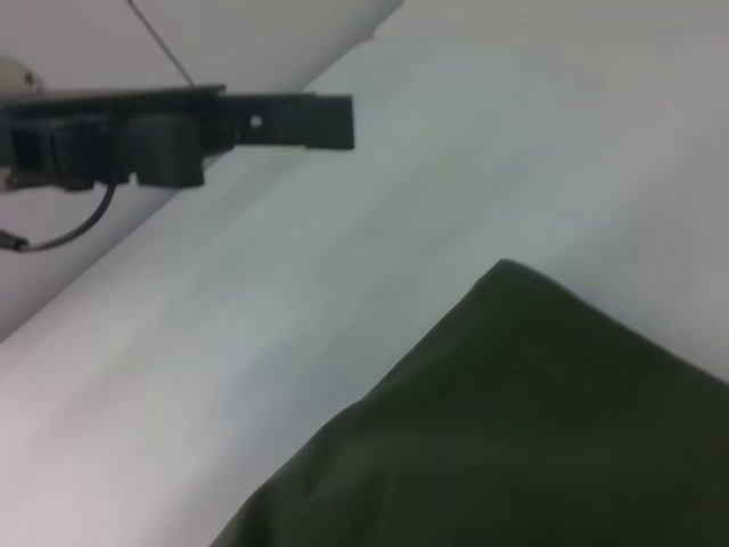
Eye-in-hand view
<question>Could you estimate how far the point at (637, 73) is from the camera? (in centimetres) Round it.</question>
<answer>48</answer>
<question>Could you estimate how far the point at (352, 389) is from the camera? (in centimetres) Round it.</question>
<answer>39</answer>
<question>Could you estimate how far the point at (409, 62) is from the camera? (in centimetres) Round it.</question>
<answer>72</answer>
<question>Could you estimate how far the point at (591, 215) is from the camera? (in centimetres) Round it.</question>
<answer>39</answer>
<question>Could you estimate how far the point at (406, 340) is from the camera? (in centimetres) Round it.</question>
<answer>40</answer>
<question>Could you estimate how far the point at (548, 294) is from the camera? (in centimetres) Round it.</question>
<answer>28</answer>
